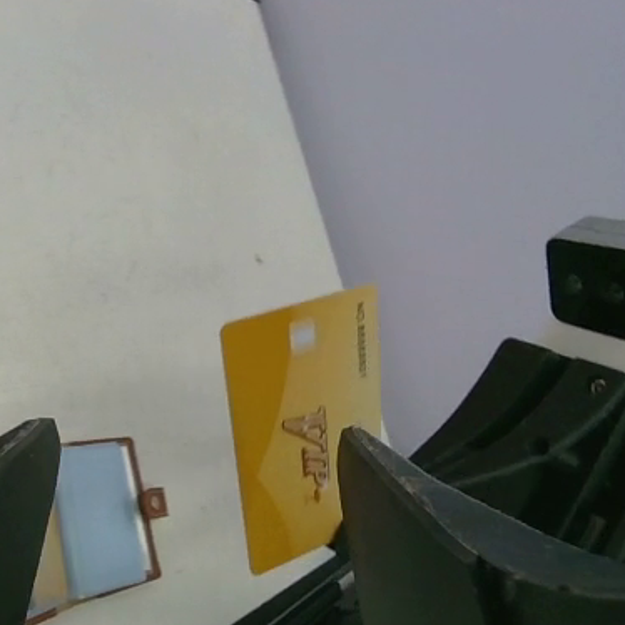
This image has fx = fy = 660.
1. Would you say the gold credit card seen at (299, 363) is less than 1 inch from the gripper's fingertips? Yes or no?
no
